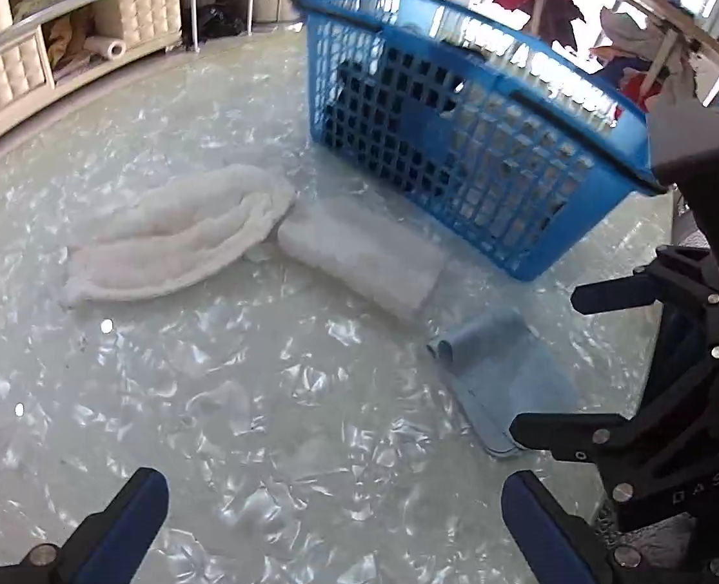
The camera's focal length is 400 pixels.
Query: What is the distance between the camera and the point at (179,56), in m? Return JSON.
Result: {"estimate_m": 1.206}
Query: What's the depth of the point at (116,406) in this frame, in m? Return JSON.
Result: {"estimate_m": 0.150}
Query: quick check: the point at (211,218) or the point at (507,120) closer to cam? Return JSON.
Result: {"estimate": "point at (507,120)"}
